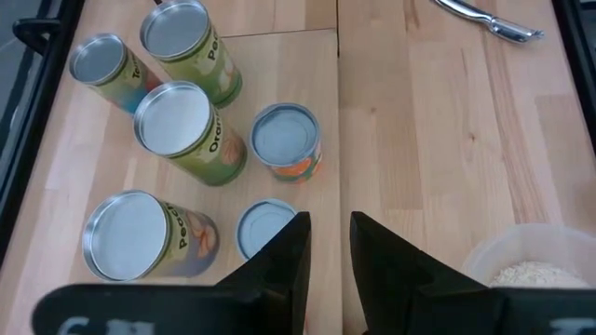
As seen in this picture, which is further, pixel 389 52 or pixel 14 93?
pixel 14 93

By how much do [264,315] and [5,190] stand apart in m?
0.540

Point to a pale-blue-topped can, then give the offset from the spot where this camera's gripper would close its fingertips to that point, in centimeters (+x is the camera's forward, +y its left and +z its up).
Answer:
(265, 228), offset (17.6, 4.3, -3.6)

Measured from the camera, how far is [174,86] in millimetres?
262

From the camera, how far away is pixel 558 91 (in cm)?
36.2

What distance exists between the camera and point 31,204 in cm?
40.8

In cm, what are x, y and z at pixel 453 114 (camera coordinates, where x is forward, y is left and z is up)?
(36.9, -18.8, 6.8)

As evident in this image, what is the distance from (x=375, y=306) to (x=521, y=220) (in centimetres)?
33.0

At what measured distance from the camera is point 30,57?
49.2cm

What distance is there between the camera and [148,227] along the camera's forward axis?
0.738 ft

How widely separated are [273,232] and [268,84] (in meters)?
0.180

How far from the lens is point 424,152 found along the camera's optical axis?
0.359m

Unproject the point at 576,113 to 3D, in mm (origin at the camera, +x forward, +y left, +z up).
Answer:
(351, -324, 67)

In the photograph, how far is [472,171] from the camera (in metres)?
0.345

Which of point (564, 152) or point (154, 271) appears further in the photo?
point (564, 152)

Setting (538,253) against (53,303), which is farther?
(538,253)

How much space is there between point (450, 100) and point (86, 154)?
0.496 meters

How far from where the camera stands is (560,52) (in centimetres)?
37.7
